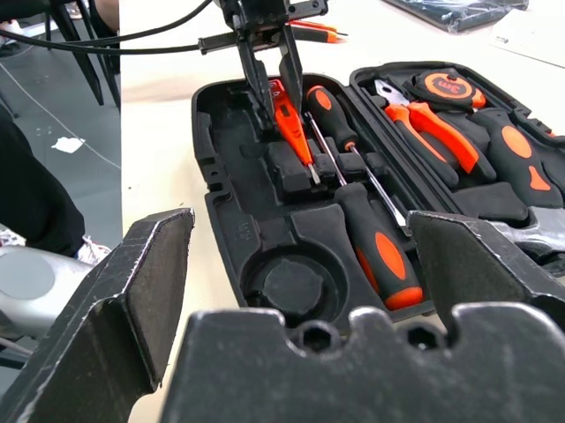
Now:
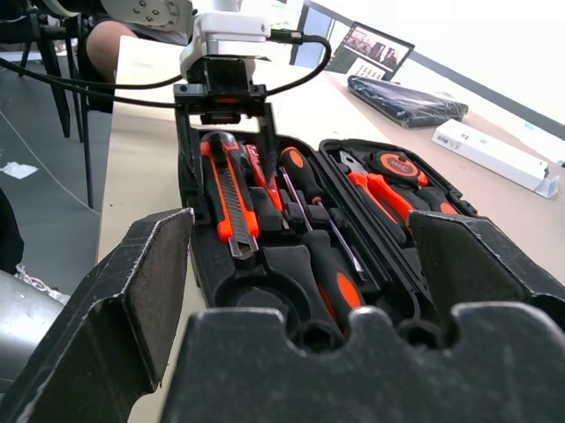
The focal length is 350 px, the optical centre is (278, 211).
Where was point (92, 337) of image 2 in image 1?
on the gripper
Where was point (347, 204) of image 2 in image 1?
[385, 146]
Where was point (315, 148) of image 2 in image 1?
[345, 83]
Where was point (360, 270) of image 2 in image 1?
[404, 224]
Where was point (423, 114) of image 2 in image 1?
[475, 10]
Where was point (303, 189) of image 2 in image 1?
[333, 134]
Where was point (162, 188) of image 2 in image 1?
[180, 157]
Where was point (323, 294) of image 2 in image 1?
[362, 259]
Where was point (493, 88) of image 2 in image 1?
out of view
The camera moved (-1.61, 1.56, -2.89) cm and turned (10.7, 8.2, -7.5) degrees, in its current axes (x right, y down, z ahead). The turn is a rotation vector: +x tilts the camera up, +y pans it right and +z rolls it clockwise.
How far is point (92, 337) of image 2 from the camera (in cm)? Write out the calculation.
In image 1: it moves with the camera, so can't triangulate
Depth by eye ~ 5.6 cm
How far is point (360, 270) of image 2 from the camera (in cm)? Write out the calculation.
In image 1: (404, 224)
Lens distortion: small
With the camera's turn undone = (404, 224) rotated by (-10.7, -8.2, 7.5) degrees = (346, 302)
Disparity in y = 302 - 270 = 32 px
Pixels from centre = 302 - 211 = 91 px
Depth = (focal length * move down - pixels from centre * move ahead) / disparity = (350 * 1.56 - 91 * (-2.89)) / 32 = (546 - (-262.99)) / 32 = 808.99 / 32 = 25.3 cm
